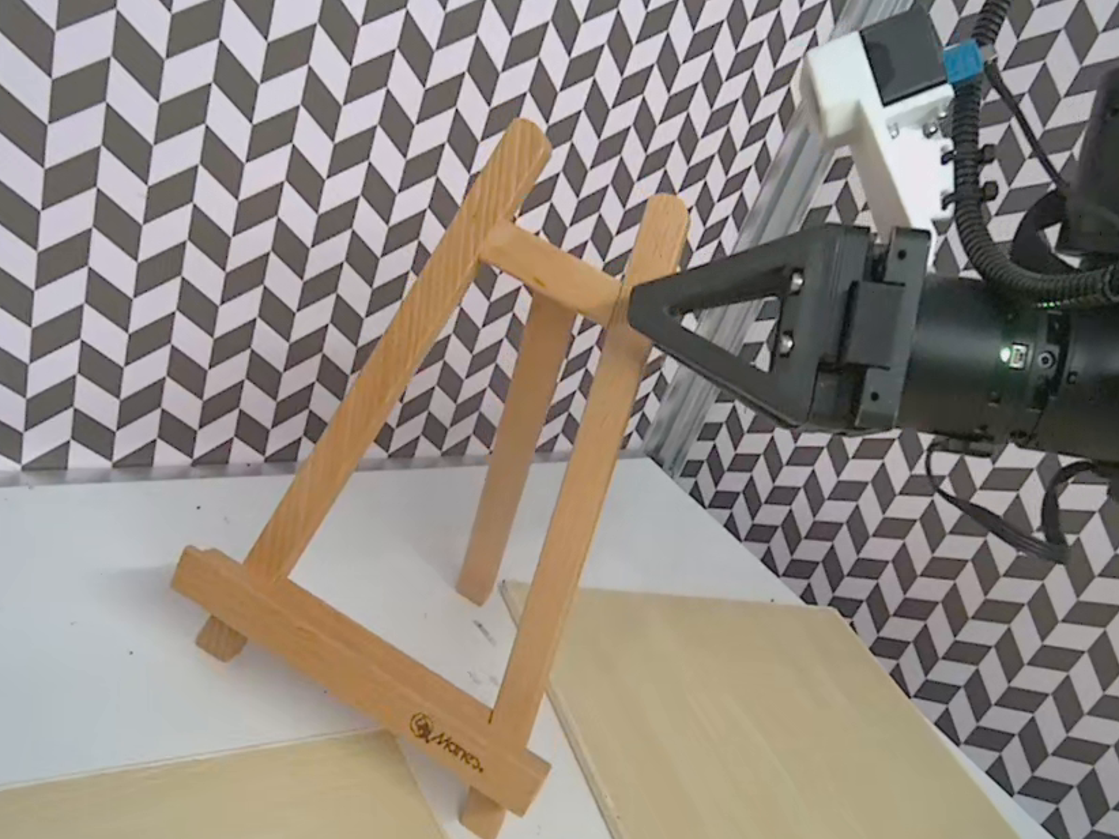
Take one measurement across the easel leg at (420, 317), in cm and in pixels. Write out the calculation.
Actual size ≈ 23.4 cm
Opposite edges: (261, 574), (539, 126)
Apparent size = √((539 − 261)² + (574 − 126)²) = 527 px
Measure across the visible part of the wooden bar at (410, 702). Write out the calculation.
Actual size ≈ 19.5 cm
Opposite edges: (187, 550), (538, 789)
Apparent size = √((538 − 187)² + (789 − 550)²) = 425 px
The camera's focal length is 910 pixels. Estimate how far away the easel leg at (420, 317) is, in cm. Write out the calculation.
Depth = focal length × actual size ÷ apparent size = 910 × 23.4 ÷ 527 = 40.4 cm
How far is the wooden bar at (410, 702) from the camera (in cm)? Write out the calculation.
Depth = focal length × actual size ÷ apparent size = 910 × 19.5 ÷ 425 = 41.8 cm
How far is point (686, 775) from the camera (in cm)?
50.2
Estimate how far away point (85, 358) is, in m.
0.526
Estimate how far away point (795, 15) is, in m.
0.701
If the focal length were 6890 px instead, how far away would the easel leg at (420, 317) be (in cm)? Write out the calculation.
Depth = focal length × actual size ÷ apparent size = 6890 × 23.4 ÷ 527 = 305.9 cm
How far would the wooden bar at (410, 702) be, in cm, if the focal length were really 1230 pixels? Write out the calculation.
Depth = focal length × actual size ÷ apparent size = 1230 × 19.5 ÷ 425 = 56.4 cm
